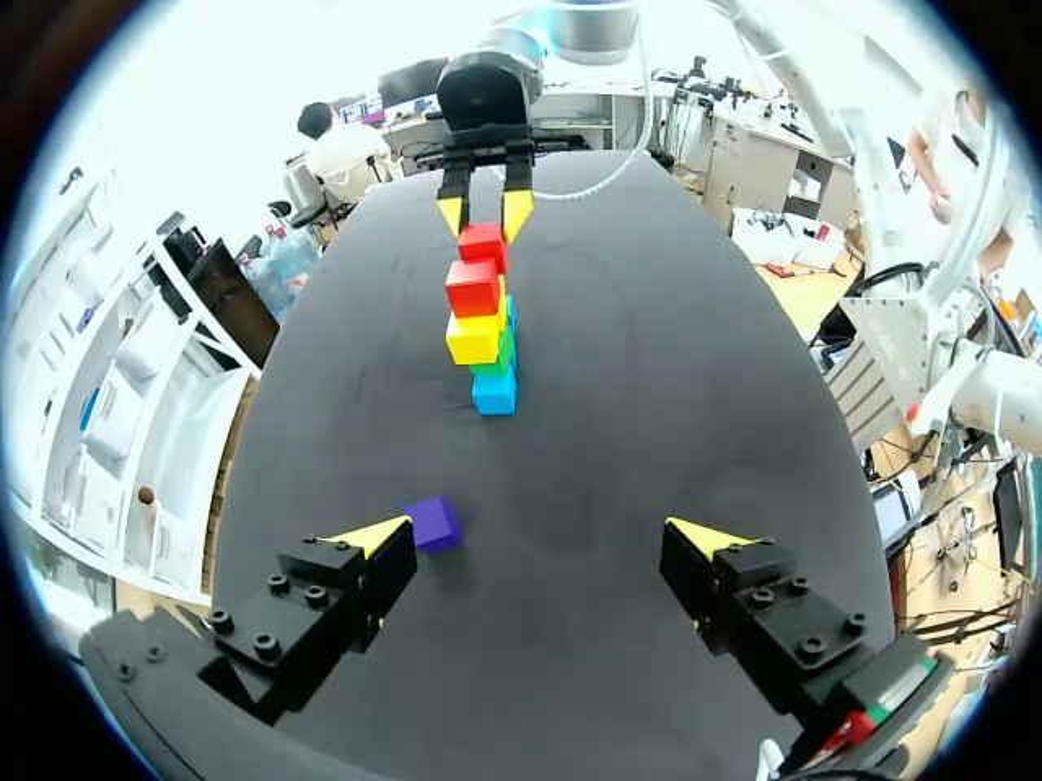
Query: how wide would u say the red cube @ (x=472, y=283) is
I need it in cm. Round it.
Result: 3 centimetres
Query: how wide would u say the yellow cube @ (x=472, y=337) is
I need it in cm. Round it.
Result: 4 centimetres
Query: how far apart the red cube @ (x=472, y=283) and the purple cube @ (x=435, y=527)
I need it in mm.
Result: 162 millimetres
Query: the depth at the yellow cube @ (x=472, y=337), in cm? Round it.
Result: 22 centimetres
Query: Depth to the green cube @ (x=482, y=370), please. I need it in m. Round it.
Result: 0.27 metres
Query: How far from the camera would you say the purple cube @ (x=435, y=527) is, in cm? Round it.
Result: 21 centimetres
